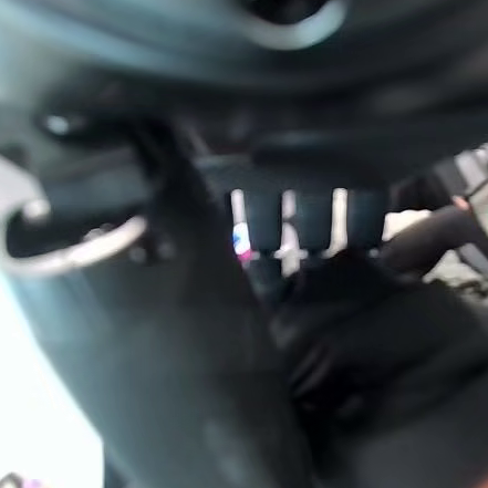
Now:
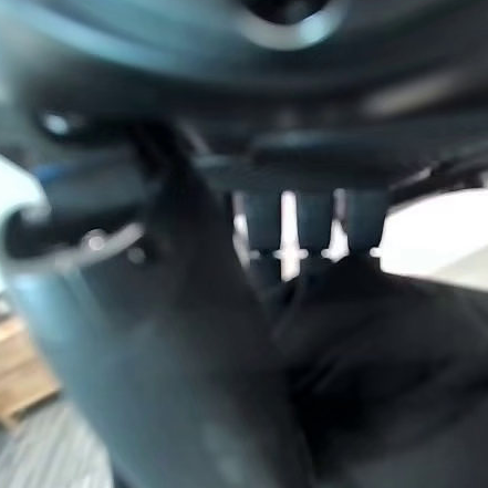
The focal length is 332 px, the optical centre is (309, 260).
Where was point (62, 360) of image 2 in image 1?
on the gripper
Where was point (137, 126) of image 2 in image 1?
on the gripper
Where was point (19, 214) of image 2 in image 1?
on the gripper
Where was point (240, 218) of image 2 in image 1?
hidden
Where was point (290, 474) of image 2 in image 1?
on the gripper
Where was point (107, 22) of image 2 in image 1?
on the gripper
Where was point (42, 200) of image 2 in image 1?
on the gripper
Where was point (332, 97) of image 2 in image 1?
on the gripper
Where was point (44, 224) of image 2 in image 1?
on the gripper
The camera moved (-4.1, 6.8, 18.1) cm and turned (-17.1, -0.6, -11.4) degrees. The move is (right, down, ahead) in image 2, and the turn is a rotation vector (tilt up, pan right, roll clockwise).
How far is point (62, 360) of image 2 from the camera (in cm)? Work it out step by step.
In image 1: it moves with the camera, so can't triangulate
Depth ≈ 5.8 cm
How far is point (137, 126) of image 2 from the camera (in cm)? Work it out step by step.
In image 1: it moves with the camera, so can't triangulate
Depth ≈ 5.7 cm
